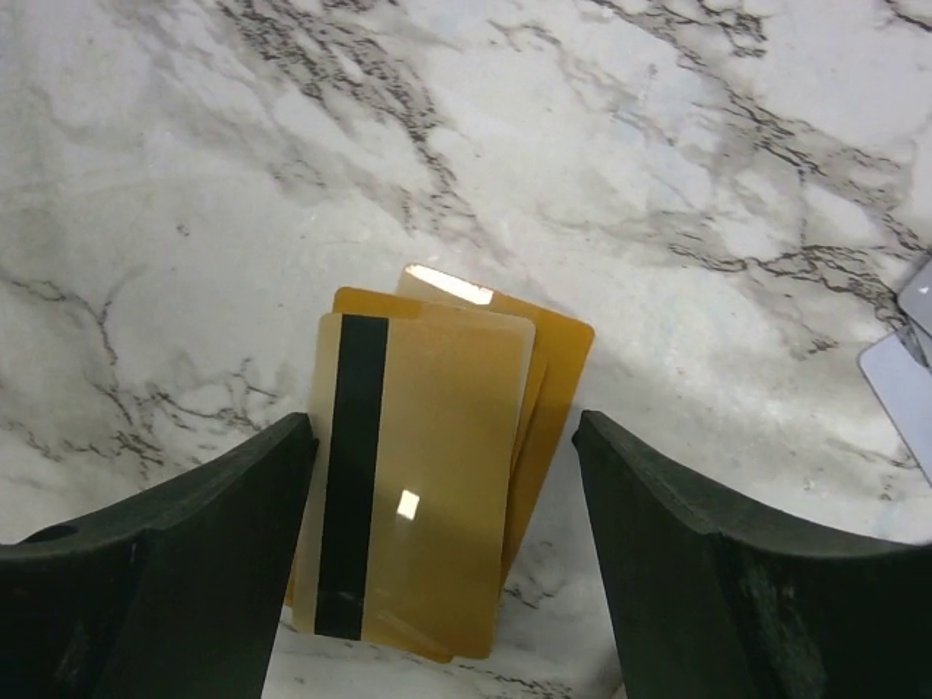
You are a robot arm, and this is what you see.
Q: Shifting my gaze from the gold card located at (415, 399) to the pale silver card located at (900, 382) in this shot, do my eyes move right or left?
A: right
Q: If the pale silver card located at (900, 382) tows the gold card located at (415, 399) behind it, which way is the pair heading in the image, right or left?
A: right
